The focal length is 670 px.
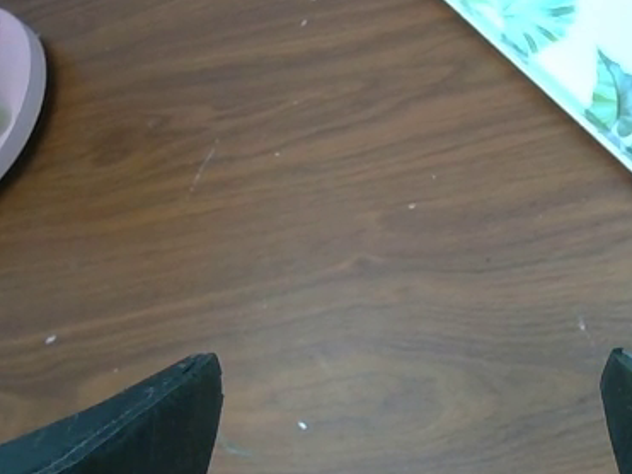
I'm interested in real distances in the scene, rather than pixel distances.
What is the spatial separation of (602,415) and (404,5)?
0.922 ft

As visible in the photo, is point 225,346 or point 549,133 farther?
point 225,346

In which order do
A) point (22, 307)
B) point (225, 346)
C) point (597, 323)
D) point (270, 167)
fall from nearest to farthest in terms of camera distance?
point (597, 323) → point (225, 346) → point (270, 167) → point (22, 307)

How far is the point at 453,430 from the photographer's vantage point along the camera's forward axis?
1.093 feet

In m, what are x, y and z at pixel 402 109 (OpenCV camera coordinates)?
(0.053, -0.077, 0.412)

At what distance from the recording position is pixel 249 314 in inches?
16.46

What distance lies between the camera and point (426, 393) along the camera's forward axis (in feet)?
1.139

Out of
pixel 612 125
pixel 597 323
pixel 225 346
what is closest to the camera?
pixel 597 323

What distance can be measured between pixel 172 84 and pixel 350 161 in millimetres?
169

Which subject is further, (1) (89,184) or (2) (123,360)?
(1) (89,184)

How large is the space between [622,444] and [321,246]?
0.289 meters

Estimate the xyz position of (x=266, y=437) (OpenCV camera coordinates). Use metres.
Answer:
(-0.028, 0.115, 0.385)

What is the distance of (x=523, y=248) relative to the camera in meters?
0.346

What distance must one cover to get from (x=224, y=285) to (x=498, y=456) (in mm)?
202

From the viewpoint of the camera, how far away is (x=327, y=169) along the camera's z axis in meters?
0.424

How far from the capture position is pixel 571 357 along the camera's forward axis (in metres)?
0.316

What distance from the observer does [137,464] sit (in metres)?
0.111

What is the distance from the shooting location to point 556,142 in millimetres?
357

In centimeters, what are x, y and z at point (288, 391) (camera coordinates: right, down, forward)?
(-1.5, 8.9, 38.8)

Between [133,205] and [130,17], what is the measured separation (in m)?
0.165

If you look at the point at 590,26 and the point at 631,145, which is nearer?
the point at 631,145

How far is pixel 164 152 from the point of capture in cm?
49.7

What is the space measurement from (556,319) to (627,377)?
21.1 cm
